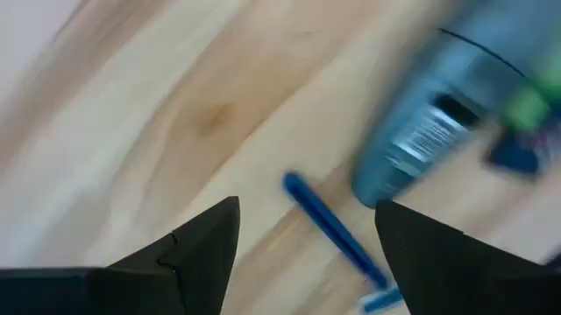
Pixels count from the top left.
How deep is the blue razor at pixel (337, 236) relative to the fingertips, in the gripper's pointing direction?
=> 10.2 centimeters
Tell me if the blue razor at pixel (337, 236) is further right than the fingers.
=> yes
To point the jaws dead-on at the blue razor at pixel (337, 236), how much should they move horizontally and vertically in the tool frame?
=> 3.5 centimeters right, 8.3 centimeters down
